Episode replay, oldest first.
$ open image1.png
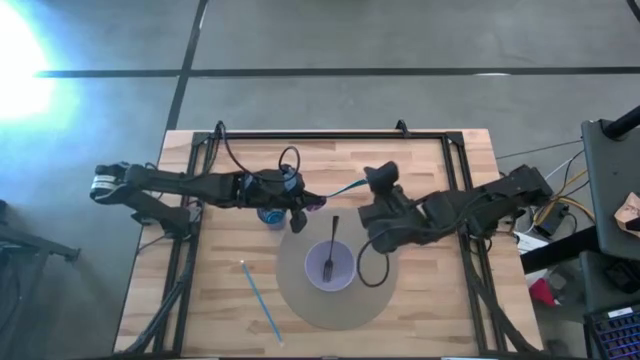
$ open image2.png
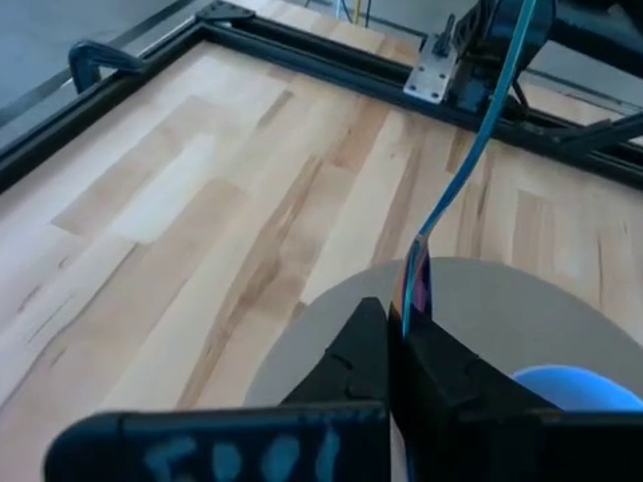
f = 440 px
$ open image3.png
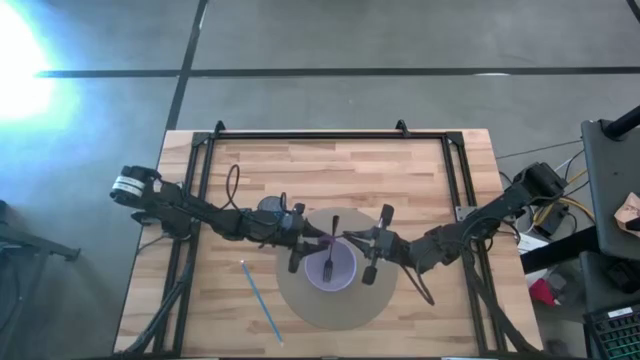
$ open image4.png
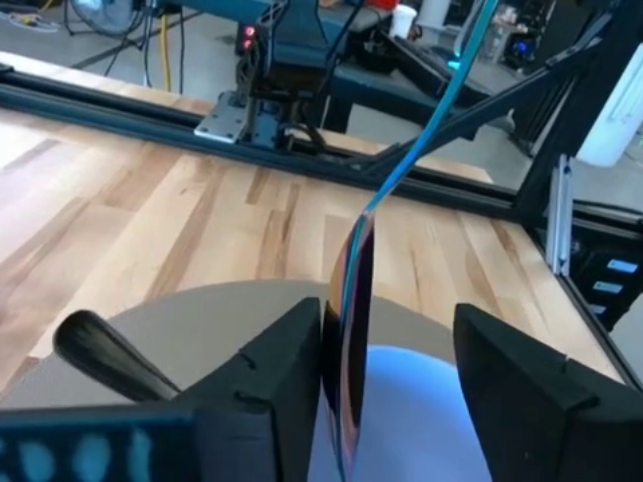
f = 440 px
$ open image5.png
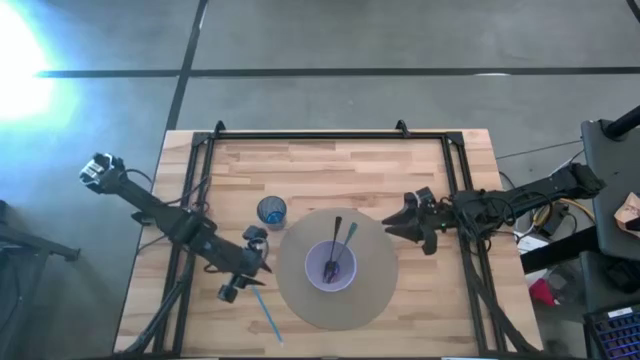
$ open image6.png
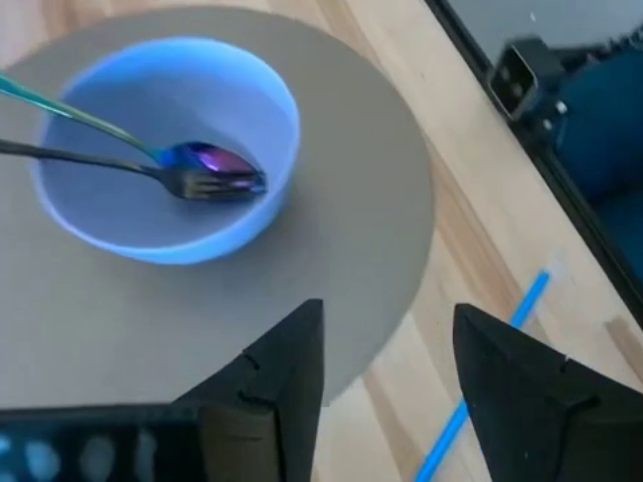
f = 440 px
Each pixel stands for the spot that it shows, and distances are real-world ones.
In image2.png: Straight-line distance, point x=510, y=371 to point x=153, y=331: 290mm.
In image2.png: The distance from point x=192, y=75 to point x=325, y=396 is 571mm.
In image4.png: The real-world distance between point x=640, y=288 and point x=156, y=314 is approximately 698mm.
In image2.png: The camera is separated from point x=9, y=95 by 1894mm.
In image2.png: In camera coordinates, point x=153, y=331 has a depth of 339mm.
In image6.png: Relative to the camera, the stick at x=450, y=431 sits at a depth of 270mm.
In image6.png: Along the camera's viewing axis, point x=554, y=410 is 60mm out.
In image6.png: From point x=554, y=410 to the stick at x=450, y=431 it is 237mm.
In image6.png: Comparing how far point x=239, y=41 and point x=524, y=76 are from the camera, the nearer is point x=524, y=76.
